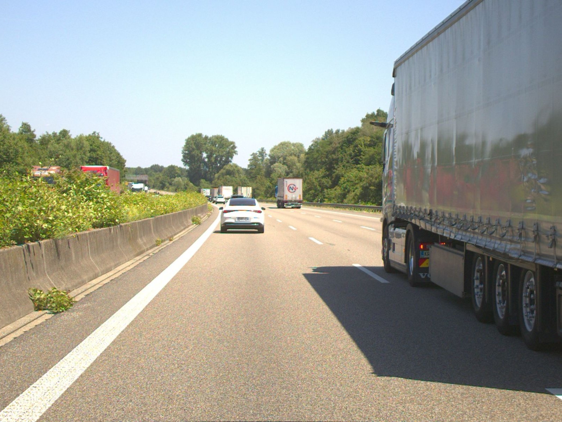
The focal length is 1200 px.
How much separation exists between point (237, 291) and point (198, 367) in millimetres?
8402

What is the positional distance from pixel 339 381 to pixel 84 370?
2.18 metres

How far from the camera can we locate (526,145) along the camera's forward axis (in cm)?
1203

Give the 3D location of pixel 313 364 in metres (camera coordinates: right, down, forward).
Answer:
(0.29, 1.38, 10.90)

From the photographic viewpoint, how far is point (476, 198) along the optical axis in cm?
1477

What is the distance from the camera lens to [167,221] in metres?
39.1

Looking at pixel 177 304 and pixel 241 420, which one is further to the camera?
pixel 177 304

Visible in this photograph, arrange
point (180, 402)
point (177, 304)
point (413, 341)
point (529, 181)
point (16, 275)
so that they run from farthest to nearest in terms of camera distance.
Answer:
point (177, 304) > point (16, 275) > point (413, 341) > point (529, 181) > point (180, 402)

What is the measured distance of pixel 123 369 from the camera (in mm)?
10341

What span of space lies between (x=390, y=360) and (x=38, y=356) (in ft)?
10.7

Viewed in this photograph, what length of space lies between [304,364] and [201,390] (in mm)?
1802

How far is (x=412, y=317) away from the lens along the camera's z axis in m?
15.1

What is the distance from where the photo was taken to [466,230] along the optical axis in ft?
50.5

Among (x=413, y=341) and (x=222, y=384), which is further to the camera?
(x=413, y=341)

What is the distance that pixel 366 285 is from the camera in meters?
20.4

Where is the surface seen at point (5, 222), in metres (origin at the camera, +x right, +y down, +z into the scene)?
(-3.25, 0.13, 14.17)

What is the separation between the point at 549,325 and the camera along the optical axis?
1128 cm

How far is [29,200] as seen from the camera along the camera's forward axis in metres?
15.9

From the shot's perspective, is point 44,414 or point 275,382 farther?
point 275,382

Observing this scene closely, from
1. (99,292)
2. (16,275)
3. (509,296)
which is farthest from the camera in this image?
(99,292)

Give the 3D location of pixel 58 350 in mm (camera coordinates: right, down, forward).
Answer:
(-2145, 1333, 11553)

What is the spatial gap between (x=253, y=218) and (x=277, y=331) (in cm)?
3426

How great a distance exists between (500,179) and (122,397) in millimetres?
5987
